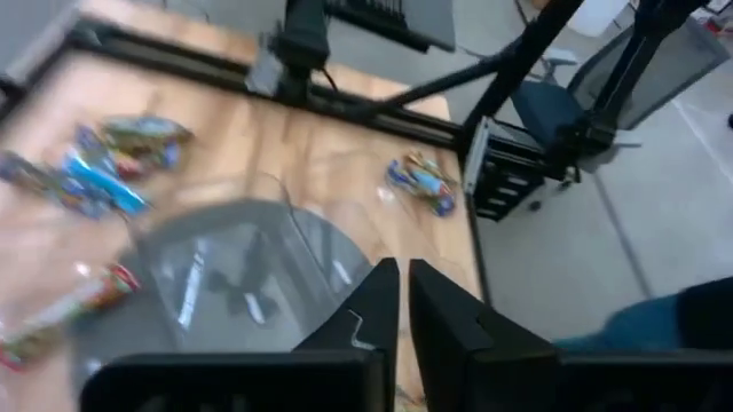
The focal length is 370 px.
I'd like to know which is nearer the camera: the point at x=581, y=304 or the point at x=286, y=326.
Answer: The point at x=286, y=326.
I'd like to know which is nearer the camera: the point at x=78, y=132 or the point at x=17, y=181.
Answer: The point at x=17, y=181.
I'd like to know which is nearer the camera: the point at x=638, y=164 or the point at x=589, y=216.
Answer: The point at x=589, y=216.
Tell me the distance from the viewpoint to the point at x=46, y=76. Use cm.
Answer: 56.4 centimetres.
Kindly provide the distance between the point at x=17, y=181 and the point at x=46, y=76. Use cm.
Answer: 20.5 centimetres.
